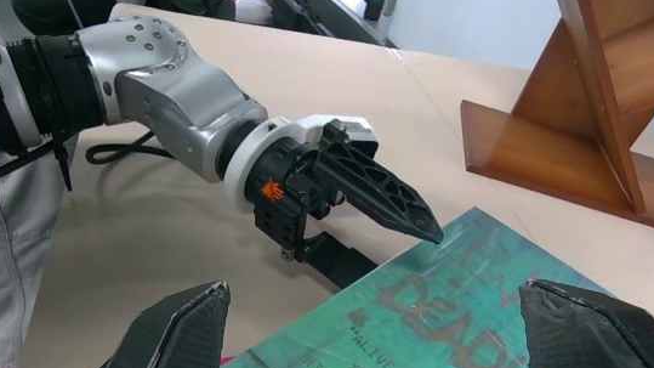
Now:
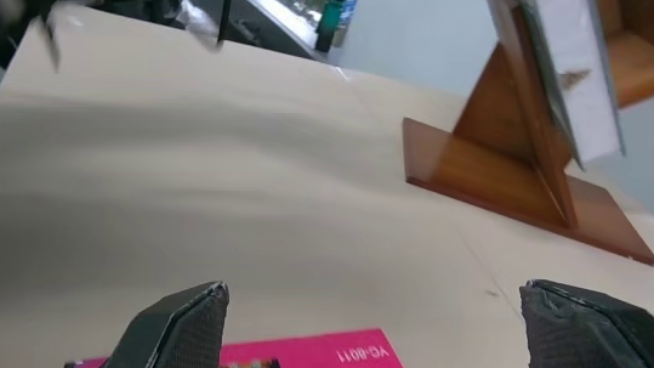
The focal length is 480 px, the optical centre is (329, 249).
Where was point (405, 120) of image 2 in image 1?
[464, 103]
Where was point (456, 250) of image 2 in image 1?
hidden
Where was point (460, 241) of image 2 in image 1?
[520, 230]
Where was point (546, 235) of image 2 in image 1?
[609, 219]
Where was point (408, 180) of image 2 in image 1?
[468, 168]
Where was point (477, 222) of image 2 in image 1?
[537, 209]
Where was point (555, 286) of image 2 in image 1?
on the gripper
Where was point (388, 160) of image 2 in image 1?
[447, 148]
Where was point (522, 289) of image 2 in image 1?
on the gripper
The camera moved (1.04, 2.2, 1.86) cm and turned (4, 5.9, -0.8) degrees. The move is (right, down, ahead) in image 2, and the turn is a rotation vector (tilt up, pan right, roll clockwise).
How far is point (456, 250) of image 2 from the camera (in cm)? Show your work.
In image 1: hidden, so can't triangulate
Depth ~ 40.2 cm
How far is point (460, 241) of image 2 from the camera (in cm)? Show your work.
In image 1: (520, 230)
Lens distortion: small
Without the rotation = (520, 230) rotated by (-4, -5.9, 0.8) degrees = (465, 266)
Shift in y = 266 - 241 = 25 px
Pixels from centre = 266 - 249 = 17 px
Depth = (focal length * move down - pixels from centre * move ahead) / shift = (480 * 2.2 - 17 * 1.86) / 25 = (1056 - 31.62) / 25 = 1024.38 / 25 = 41.0 cm
